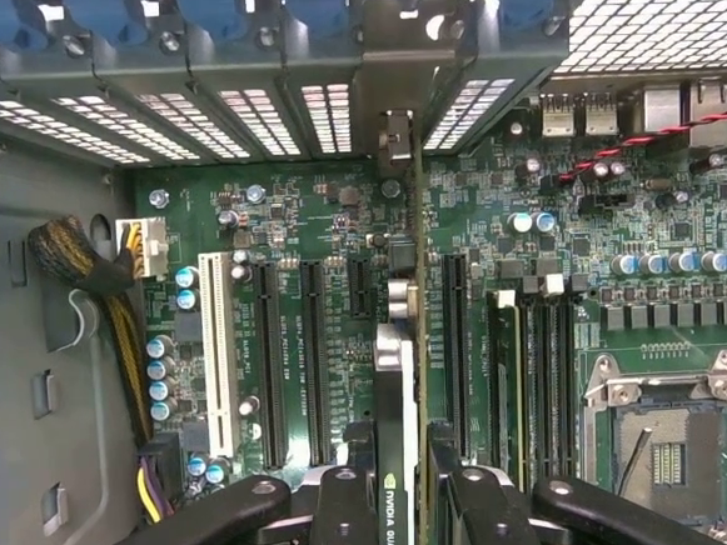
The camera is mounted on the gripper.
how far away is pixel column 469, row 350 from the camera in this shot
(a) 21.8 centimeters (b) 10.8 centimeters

(a) 21.8 centimeters

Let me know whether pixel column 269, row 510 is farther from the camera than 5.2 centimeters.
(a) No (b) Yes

(b) Yes

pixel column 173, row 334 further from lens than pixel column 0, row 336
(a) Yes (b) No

(a) Yes

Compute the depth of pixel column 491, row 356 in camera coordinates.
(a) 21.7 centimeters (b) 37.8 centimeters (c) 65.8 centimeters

(a) 21.7 centimeters

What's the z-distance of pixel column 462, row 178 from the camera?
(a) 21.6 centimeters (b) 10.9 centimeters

(a) 21.6 centimeters

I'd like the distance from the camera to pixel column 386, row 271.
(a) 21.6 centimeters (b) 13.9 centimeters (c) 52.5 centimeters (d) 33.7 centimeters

(a) 21.6 centimeters

